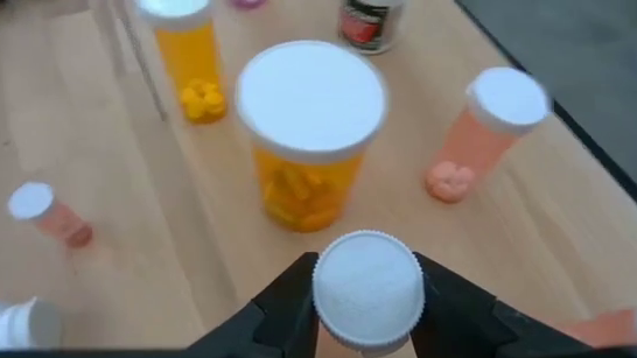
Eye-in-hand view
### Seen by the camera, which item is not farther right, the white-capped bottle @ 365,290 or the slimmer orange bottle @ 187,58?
the slimmer orange bottle

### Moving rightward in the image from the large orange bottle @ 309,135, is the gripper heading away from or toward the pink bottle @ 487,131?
toward

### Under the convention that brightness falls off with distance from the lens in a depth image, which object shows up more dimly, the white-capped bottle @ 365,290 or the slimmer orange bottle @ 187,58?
the slimmer orange bottle

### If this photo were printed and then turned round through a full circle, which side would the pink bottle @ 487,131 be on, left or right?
right

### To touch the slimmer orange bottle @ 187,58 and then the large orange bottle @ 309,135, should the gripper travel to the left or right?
right

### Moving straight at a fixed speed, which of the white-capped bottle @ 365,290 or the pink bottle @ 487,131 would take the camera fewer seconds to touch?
the white-capped bottle

